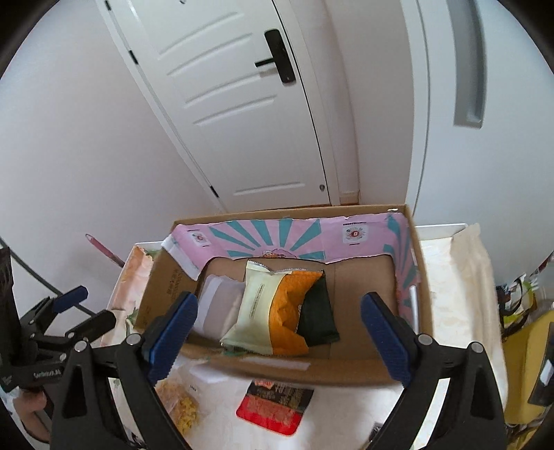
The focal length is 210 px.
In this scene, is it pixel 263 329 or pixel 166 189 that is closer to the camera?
pixel 263 329

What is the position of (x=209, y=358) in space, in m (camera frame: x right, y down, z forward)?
(-0.061, 0.109, 0.161)

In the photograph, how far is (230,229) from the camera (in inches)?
10.90

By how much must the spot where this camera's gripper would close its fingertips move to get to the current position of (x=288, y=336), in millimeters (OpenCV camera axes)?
(11, 65, 70)

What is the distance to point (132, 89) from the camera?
2.350ft

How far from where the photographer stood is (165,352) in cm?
6.8

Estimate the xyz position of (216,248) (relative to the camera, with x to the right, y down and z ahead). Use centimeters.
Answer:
(-9.4, 1.7, 32.0)

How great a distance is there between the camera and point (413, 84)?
0.131 metres

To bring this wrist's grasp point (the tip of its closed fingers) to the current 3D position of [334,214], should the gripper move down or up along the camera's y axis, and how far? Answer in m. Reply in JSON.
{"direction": "up", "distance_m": 0.060}

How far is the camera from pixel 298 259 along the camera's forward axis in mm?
303

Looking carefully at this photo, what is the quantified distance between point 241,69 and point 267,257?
0.889 m

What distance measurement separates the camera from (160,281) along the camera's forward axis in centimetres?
25.8

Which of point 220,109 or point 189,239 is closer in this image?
point 189,239

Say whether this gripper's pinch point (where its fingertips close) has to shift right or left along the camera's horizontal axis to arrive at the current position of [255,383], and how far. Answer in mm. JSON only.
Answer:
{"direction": "left", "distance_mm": 28}

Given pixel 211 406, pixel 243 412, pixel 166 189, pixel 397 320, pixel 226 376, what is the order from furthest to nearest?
pixel 166 189 > pixel 211 406 > pixel 243 412 > pixel 226 376 > pixel 397 320

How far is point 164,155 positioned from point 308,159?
81.5cm

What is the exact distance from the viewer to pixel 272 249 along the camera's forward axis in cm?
29.3

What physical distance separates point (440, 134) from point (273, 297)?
259mm

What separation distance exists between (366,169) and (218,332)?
72.4 centimetres

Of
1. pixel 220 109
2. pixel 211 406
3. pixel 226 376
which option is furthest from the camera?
pixel 220 109

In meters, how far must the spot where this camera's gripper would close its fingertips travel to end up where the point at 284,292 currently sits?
0.094

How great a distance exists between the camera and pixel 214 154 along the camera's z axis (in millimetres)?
1147

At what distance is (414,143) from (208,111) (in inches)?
41.09

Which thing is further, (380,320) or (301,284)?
(301,284)

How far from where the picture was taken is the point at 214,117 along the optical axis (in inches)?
37.11

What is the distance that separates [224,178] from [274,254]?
3.664 ft

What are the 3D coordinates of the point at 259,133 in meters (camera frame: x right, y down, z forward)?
(-0.091, -0.532, 1.007)
